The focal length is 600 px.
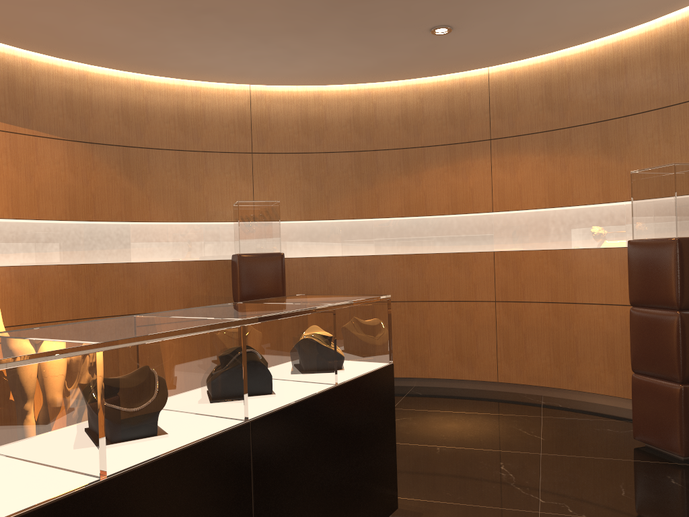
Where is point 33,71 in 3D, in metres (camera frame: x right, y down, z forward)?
(-2.76, -1.67, 5.31)

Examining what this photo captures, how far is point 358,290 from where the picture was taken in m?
6.58

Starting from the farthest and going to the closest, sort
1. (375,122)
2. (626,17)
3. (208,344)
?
(375,122) → (626,17) → (208,344)

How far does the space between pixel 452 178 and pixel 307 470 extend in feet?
14.4

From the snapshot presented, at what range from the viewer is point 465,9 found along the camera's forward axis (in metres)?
4.59

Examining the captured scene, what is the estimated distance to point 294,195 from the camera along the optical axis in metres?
6.57

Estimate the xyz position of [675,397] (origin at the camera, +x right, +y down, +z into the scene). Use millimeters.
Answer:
(2219, 932, 4004)

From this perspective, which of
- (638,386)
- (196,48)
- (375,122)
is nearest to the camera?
(638,386)

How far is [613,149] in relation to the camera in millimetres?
5339

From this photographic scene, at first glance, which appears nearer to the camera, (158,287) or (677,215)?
(677,215)

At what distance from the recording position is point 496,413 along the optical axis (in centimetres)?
533

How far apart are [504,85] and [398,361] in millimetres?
3099

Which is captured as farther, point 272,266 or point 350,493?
point 272,266

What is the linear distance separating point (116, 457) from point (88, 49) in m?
4.53

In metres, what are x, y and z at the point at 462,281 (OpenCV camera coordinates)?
(1.25, 0.24, 6.30)

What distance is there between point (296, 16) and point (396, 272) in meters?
2.93

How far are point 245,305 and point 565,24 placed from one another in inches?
151

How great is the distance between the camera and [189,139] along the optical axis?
624 cm

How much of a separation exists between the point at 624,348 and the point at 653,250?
1.49 metres

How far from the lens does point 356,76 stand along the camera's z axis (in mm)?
6201

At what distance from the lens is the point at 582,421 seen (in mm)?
5012

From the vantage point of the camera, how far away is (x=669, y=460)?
4030 millimetres

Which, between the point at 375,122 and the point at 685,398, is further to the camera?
the point at 375,122
